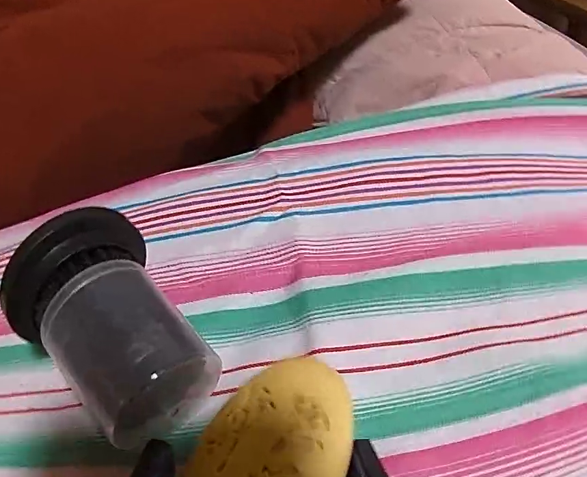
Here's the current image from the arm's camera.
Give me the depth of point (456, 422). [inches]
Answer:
4.7 inches
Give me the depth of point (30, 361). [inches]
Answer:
5.8 inches
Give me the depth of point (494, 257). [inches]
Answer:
6.5 inches
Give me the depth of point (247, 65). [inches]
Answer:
11.0 inches
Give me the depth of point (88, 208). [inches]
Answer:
5.2 inches
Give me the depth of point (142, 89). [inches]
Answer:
10.3 inches
